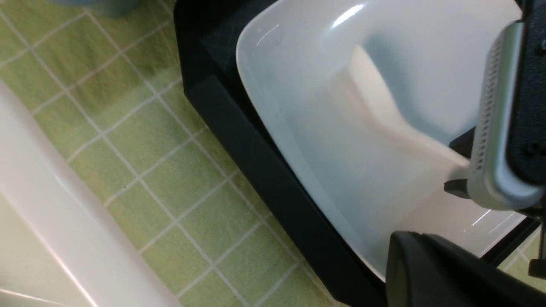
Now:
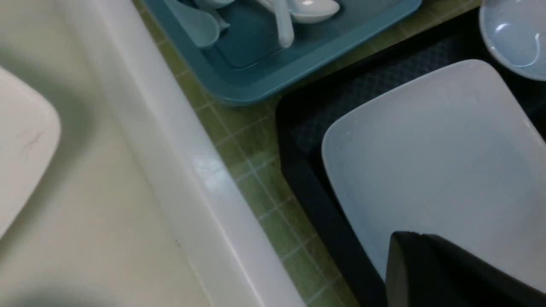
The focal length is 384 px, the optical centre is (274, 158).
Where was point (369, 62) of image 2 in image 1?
out of view
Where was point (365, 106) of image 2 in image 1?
out of view
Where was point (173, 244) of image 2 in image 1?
hidden
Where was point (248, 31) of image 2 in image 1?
out of view
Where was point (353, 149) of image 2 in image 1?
[284, 53]
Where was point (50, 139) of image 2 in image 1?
out of view
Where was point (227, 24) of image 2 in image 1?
out of view
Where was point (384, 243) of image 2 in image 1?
[328, 165]
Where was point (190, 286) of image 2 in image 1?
hidden
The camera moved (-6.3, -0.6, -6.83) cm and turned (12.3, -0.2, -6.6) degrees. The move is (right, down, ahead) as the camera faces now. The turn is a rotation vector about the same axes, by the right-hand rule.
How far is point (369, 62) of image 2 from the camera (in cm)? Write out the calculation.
Same point in image 1: out of view, so can't triangulate
Depth by eye ≈ 40.6 cm
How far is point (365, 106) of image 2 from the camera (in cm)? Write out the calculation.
Same point in image 1: out of view, so can't triangulate
Depth by eye ≈ 38.3 cm
